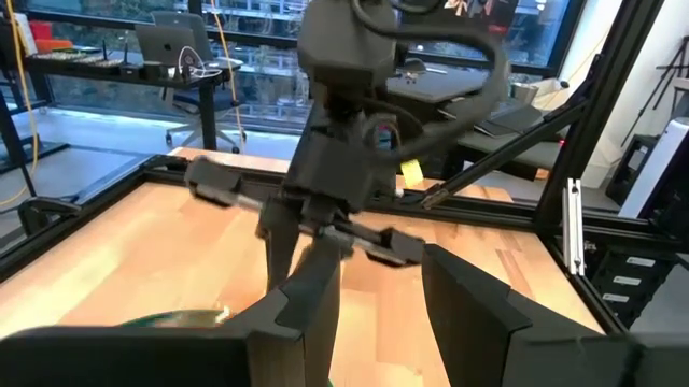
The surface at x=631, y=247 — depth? Looks like 23.7 inches.
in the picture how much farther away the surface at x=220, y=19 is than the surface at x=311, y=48 111.5 inches behind.
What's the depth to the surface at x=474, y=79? It's roughly 46.5 inches from the lens.
